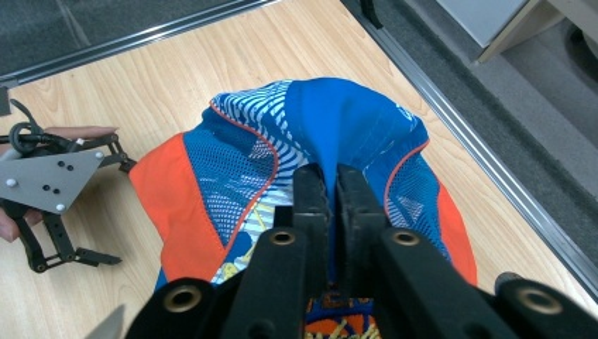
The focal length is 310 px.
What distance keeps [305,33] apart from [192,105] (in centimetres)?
22.1

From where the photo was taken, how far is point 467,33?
4.350ft

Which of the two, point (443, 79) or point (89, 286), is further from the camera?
point (443, 79)

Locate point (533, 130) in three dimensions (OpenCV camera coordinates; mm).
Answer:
(961, -157, 1242)

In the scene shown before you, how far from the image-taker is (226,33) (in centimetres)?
48.3

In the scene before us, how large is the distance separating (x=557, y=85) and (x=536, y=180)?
526 mm

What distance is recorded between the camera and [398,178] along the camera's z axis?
0.458ft

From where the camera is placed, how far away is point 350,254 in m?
0.077

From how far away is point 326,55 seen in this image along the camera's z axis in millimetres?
487

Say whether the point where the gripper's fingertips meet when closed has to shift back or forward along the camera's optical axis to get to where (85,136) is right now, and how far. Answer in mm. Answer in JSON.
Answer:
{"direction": "forward", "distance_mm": 199}

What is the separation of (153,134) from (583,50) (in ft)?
6.417

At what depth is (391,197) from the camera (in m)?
0.135

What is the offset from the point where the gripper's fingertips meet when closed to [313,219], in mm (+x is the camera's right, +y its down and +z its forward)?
(-5, 6, -34)

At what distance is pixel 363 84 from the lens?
472 millimetres

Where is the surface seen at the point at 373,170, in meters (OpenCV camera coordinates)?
(0.033, 0.000, 0.137)

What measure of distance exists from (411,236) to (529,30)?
1726 millimetres

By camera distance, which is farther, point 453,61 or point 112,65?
point 453,61

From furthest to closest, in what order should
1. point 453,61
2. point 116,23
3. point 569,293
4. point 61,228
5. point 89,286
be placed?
1. point 453,61
2. point 116,23
3. point 569,293
4. point 89,286
5. point 61,228

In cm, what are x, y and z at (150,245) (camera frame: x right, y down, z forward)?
(-16.9, 8.6, 34.7)

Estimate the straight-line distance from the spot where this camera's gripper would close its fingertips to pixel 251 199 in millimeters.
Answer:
37

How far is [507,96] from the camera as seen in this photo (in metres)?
1.299

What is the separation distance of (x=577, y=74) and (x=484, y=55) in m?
0.484

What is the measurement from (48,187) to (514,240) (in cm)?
51.0

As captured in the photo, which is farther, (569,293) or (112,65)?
(112,65)

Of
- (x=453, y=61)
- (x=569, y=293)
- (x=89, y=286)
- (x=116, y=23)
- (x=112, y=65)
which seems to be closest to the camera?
(x=89, y=286)

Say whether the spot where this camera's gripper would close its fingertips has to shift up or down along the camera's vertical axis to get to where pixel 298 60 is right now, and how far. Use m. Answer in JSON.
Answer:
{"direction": "up", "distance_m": 0.176}

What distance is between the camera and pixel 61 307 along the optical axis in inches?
12.38
